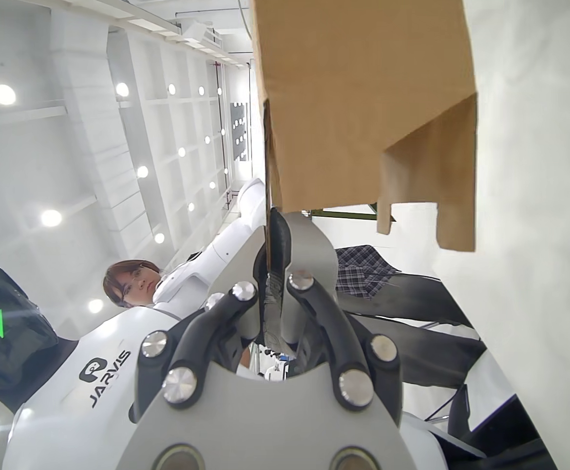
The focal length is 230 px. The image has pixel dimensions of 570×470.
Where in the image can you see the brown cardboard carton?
[363,75]

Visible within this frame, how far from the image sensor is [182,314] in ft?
1.58

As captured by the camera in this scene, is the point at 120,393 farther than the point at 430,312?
No

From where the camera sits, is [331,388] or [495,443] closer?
[331,388]

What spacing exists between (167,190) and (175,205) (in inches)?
16.09

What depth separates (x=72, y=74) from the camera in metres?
3.09

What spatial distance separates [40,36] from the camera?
2713 millimetres

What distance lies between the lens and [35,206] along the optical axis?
3097mm

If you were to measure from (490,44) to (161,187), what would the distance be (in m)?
5.73

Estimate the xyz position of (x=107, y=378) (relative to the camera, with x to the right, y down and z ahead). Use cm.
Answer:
(-22.5, 18.2, 27.9)

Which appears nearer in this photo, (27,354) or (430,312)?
(27,354)

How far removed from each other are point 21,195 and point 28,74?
1716 millimetres

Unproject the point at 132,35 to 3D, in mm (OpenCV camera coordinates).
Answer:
(-2838, -3707, 3806)

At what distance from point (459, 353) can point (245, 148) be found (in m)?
7.39

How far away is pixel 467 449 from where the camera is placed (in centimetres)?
52.0

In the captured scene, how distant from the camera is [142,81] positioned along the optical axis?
13.915ft

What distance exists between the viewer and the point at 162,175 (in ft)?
16.61

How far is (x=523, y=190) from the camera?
0.815 feet
